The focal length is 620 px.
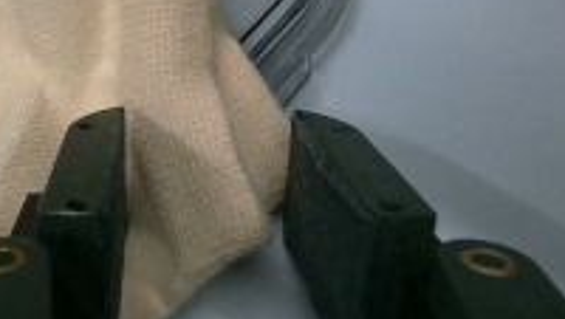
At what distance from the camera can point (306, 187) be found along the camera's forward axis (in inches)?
3.47

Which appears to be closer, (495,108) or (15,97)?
(15,97)

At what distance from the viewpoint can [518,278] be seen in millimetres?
71

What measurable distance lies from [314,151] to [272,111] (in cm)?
1.5

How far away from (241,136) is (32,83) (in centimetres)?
3.8

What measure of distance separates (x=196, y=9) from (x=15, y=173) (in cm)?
3.9

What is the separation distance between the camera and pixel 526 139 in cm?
11.8

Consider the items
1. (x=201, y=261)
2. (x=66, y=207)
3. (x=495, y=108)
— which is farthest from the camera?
(x=495, y=108)

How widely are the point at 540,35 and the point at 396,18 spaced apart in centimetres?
2.6

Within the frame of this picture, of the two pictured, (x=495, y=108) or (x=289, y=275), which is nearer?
(x=289, y=275)

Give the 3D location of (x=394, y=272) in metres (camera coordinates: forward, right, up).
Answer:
(0.074, 0.012, -0.013)

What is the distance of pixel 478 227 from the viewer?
0.368ft

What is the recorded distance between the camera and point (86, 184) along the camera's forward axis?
72mm

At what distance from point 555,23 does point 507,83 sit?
0.65 inches

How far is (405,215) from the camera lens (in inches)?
2.81

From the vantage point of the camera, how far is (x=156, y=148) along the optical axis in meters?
0.090

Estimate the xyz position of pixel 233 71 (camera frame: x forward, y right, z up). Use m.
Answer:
(0.097, -0.008, 0.014)

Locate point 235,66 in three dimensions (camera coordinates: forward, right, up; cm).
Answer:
(9.7, -0.8, 1.5)

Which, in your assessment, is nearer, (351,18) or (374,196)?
(374,196)

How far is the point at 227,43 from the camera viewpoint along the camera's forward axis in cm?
9.8

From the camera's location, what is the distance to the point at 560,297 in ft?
0.225

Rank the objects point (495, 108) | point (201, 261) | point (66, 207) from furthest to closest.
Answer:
1. point (495, 108)
2. point (201, 261)
3. point (66, 207)
